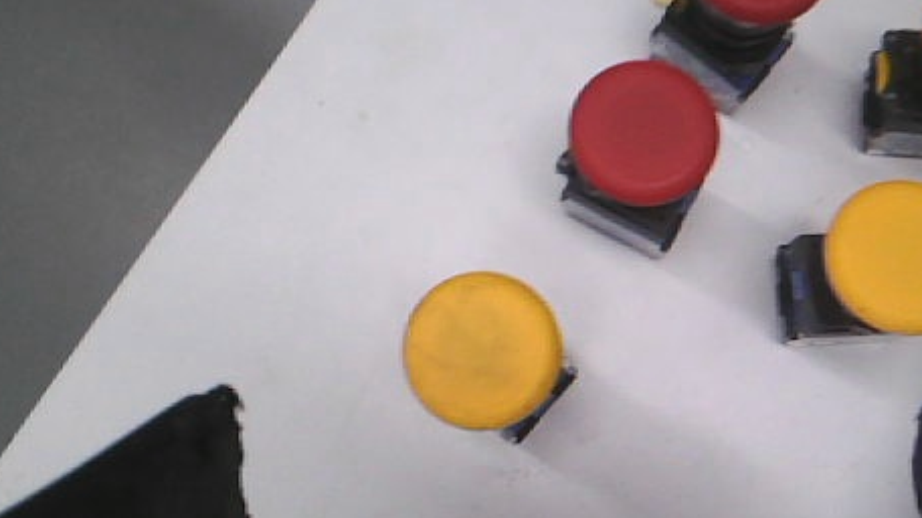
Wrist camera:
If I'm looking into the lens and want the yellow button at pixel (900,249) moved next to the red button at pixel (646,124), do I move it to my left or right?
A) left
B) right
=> B)
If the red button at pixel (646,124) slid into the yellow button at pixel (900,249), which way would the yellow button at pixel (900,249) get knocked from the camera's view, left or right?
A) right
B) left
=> A)
